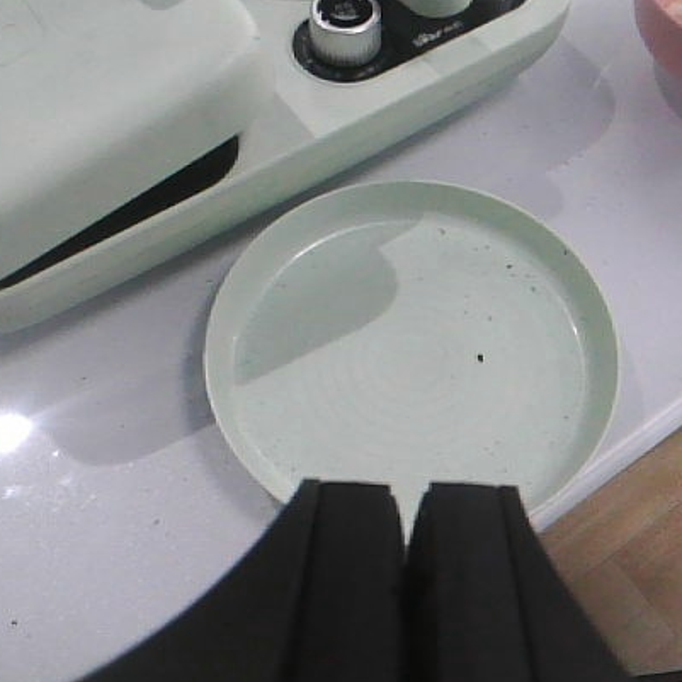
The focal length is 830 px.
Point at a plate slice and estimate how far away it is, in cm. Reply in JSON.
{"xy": [407, 335], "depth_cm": 39.2}
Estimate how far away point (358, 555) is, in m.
0.096
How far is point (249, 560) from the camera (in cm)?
9.2
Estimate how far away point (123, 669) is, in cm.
7.3
